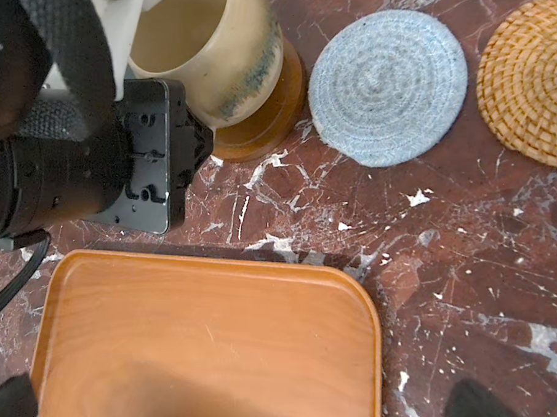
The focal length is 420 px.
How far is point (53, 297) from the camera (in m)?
0.40
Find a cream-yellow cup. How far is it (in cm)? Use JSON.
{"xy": [220, 56], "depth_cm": 24.5}
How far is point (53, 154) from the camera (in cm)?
15.8
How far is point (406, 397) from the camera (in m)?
0.23
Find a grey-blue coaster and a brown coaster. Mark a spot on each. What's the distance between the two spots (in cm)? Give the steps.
Grey-blue coaster: pixel (386, 87), depth ≈ 28.5 cm
Brown coaster: pixel (272, 127), depth ≈ 31.7 cm
Offset in the image plane ≈ 7.8 cm
Depth offset = 31.7 - 28.5 = 3.2 cm
Distance = √(offset in the image plane² + depth offset²) = √(7.8² + 3.2²) = 8.4 cm
